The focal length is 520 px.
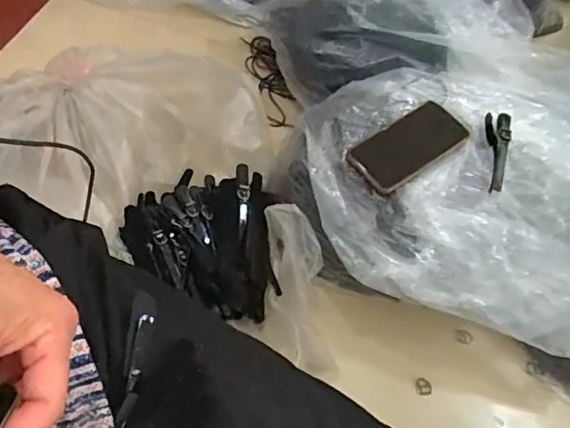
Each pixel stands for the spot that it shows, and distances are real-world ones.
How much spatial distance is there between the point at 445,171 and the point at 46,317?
1.998 ft

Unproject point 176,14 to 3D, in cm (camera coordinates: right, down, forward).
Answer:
(-24.2, -44.2, 110.4)

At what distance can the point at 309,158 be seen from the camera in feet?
2.39

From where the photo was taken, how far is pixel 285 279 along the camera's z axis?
71.7cm

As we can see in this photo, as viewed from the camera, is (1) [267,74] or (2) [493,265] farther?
(1) [267,74]

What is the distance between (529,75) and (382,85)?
0.26m

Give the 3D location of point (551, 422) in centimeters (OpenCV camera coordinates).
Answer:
(34.2, 26.9, 78.3)

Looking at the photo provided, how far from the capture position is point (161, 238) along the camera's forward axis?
71.0cm

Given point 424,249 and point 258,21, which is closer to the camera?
point 424,249

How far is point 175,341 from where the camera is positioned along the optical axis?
37.4cm

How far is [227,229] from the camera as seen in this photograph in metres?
0.73

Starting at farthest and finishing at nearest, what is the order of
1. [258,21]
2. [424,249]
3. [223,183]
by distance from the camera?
[258,21] > [223,183] > [424,249]

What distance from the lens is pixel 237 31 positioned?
1.07 metres

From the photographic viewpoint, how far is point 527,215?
70.4 centimetres

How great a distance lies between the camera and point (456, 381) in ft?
2.61

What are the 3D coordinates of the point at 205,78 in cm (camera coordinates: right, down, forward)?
(-12.8, -21.7, 81.0)

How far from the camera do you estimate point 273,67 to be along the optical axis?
1053 mm

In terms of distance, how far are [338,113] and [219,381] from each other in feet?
1.57

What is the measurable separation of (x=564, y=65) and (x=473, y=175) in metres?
0.31

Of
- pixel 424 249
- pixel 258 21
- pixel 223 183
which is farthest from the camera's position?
pixel 258 21

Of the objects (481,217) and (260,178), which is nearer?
(481,217)

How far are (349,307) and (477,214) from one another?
22.6cm

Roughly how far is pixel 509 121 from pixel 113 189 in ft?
1.94
